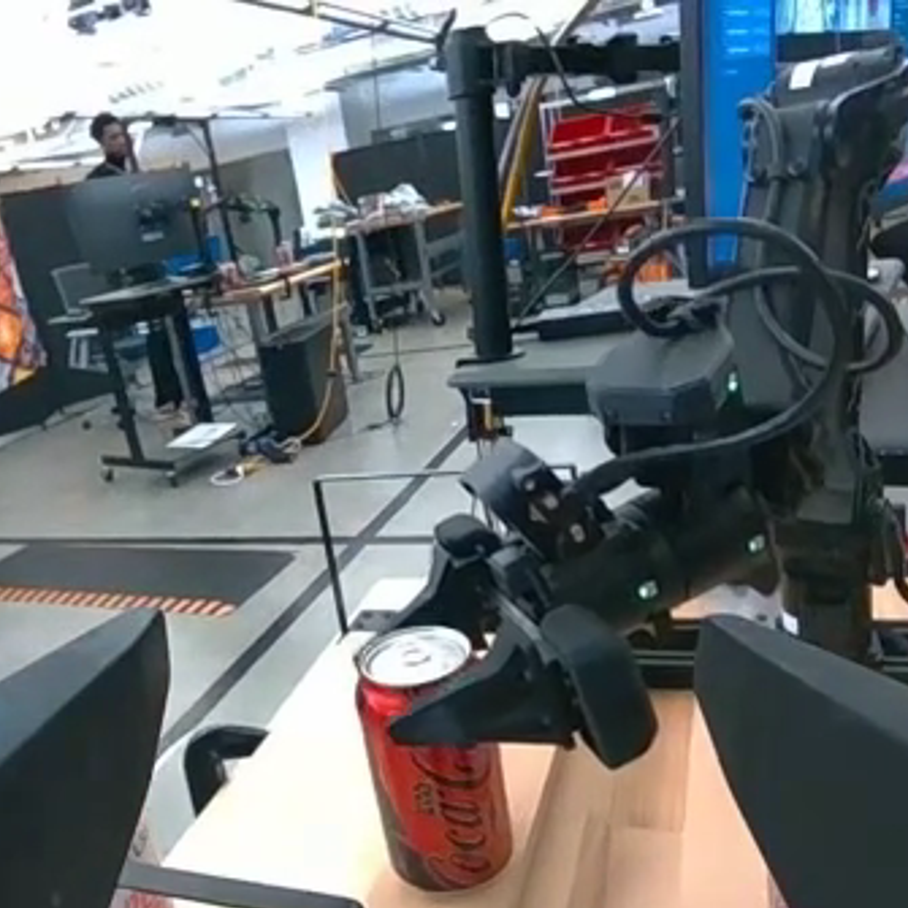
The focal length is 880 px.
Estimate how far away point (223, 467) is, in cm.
445.8
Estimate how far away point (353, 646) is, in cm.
71.6
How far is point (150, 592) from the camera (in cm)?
320.9
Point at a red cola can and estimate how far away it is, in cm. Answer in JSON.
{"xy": [435, 781], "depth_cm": 42.2}
